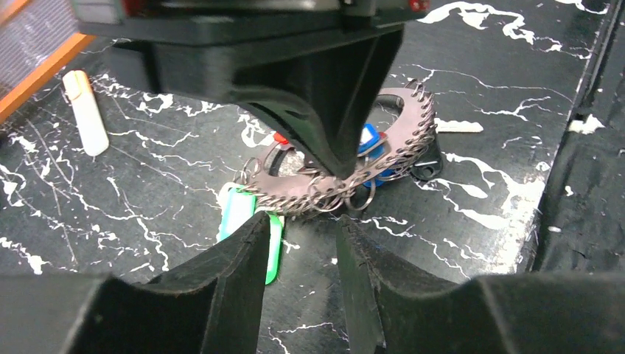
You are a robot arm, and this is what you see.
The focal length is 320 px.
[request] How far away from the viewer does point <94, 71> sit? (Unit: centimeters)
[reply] 36.1 cm from the camera.
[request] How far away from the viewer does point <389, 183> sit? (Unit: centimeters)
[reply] 21.9 cm from the camera.
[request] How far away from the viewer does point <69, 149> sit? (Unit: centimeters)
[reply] 32.8 cm from the camera.
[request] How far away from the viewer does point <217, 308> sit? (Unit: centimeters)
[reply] 6.2 cm from the camera.
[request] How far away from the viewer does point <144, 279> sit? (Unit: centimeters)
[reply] 24.9 cm from the camera.
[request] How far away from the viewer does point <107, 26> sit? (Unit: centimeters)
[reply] 7.7 cm from the camera.
